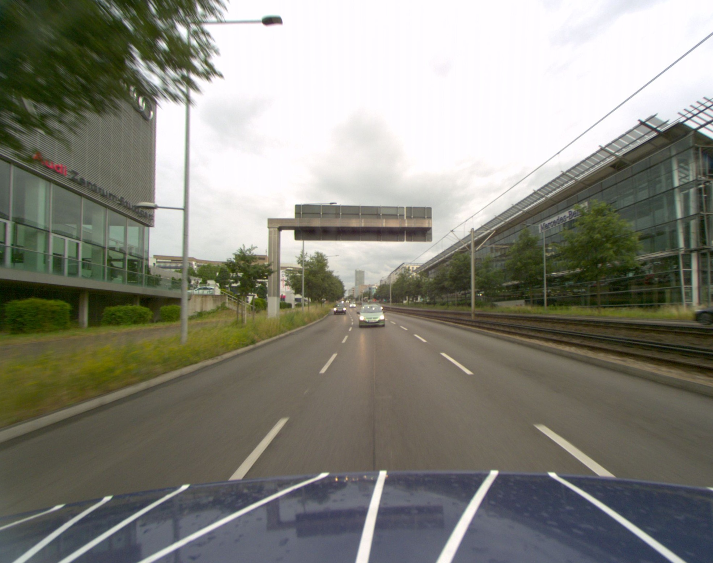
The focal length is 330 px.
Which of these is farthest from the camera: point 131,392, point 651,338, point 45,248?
point 45,248

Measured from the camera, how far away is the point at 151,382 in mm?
7187

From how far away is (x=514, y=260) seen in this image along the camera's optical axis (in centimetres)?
4259

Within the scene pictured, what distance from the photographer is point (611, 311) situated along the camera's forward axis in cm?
2853

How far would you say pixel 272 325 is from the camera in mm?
16990

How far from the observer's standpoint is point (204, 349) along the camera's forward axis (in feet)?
32.5

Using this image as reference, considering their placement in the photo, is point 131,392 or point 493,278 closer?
point 131,392

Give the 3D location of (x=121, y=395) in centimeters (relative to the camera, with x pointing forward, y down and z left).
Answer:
(635, 212, 431)

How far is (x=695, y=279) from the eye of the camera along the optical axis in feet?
112

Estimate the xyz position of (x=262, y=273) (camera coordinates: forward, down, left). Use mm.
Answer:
(16868, -327, 4530)

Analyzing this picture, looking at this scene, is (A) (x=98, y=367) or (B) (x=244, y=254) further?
(B) (x=244, y=254)

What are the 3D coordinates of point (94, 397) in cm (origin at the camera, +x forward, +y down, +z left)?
(597, 202, 449)

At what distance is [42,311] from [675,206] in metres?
54.2

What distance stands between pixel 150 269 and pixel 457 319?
183 ft

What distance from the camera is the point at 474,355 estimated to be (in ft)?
30.1

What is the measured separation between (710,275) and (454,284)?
3756 cm

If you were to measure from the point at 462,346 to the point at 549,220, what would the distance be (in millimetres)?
54443

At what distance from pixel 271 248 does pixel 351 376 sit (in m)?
17.1

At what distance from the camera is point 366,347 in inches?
483

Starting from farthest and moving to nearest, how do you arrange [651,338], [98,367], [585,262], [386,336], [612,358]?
1. [585,262]
2. [386,336]
3. [651,338]
4. [612,358]
5. [98,367]

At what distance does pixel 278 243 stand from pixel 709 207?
151 feet

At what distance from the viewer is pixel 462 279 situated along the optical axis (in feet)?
217

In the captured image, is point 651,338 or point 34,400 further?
point 651,338
